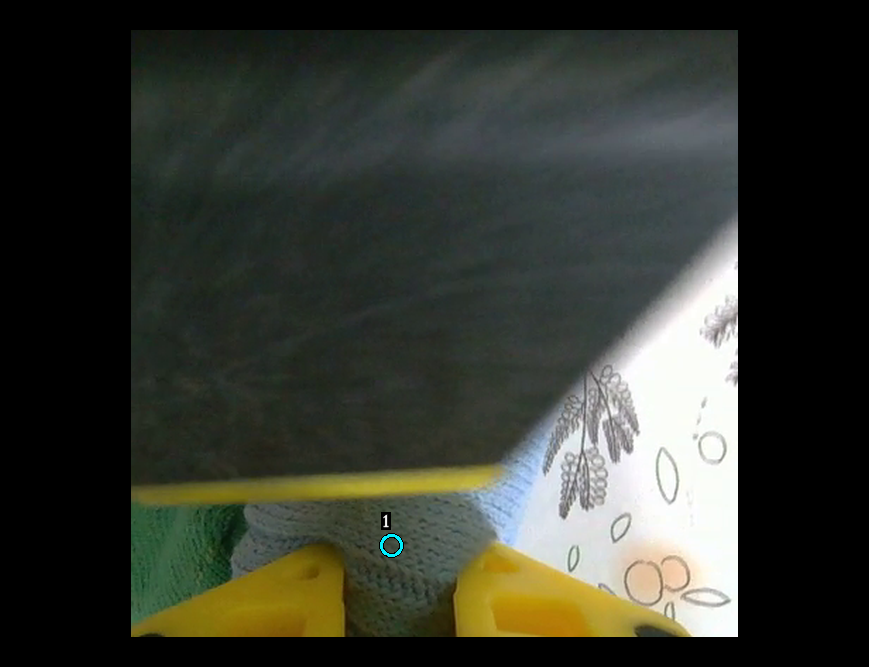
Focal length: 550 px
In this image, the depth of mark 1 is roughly 8 cm.
